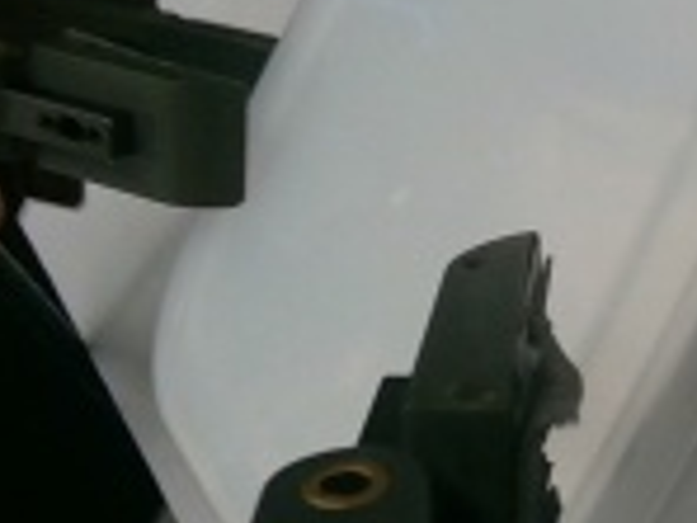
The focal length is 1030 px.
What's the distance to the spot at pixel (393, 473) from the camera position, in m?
0.073
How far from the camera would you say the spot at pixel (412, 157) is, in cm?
15.2
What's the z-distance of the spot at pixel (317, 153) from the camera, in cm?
17.4
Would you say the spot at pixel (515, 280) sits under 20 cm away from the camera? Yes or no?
yes
